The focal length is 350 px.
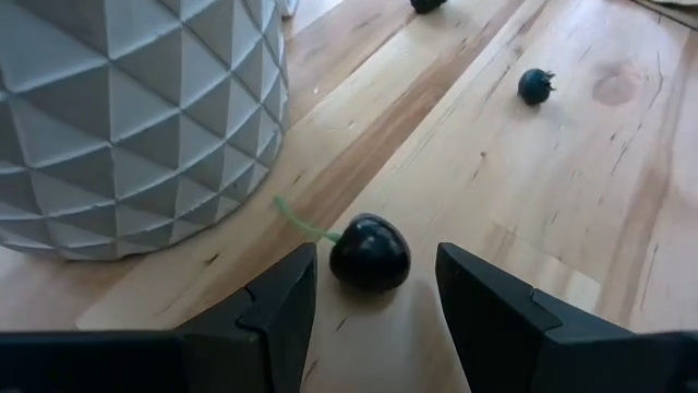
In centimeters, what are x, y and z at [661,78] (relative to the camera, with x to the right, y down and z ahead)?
(16.2, -6.3, 18.2)

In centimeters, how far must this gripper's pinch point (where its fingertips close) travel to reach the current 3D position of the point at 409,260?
0.8

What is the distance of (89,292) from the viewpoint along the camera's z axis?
115mm

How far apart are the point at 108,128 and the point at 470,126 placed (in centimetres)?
13.7

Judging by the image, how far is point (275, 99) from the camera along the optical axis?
0.124 meters

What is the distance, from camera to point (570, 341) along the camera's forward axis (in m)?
0.054

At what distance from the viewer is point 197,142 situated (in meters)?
0.096

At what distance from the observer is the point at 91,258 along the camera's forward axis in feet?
0.373

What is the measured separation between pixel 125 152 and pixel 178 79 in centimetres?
2.2

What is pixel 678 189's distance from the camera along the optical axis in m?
0.145

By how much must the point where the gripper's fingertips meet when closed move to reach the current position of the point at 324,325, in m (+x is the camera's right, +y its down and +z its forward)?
(-0.019, 0.021, 0.002)

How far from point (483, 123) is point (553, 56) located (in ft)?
0.236

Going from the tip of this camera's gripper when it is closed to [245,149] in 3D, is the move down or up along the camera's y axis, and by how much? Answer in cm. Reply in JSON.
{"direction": "up", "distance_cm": 3.6}

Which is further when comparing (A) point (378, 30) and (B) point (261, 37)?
(A) point (378, 30)

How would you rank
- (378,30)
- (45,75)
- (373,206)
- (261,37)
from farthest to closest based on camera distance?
(378,30), (373,206), (261,37), (45,75)

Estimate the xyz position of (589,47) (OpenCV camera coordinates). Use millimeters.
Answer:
(133, -85, 195)

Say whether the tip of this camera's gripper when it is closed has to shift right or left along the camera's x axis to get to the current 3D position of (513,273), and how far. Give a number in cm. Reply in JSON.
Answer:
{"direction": "right", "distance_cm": 4.6}

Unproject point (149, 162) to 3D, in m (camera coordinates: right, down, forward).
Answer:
(-0.051, -0.010, 0.089)

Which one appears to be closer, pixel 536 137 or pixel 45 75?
pixel 45 75

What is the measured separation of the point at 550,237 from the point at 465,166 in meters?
0.042

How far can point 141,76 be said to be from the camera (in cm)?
7.4

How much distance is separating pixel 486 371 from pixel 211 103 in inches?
3.67

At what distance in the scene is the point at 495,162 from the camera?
149 millimetres

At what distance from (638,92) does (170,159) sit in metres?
0.214

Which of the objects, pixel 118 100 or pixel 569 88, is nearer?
pixel 118 100

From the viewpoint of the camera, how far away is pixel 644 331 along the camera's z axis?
0.114 m

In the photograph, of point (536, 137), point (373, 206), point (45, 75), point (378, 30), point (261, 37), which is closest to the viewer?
point (45, 75)
